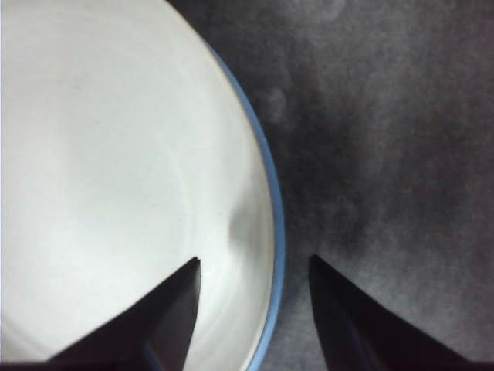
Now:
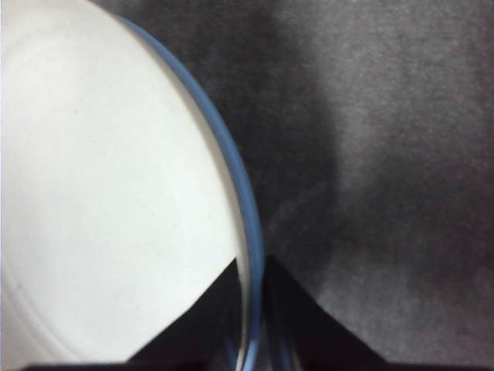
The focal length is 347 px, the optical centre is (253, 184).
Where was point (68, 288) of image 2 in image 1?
out of view
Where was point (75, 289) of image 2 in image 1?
out of view
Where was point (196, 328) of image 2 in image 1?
on the gripper
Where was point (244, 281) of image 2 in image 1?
on the gripper
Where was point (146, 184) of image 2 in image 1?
out of view
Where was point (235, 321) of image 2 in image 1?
on the gripper
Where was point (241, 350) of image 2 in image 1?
on the gripper
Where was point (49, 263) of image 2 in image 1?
out of view
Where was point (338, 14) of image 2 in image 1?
out of view
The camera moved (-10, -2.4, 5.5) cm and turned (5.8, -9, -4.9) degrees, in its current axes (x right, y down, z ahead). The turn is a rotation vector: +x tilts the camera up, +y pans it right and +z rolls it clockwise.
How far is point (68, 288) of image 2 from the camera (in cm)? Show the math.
In image 1: out of view, so can't triangulate
Depth by eye ~ 18.1 cm
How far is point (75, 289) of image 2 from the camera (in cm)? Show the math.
In image 1: out of view, so can't triangulate
Depth by eye ~ 17.9 cm
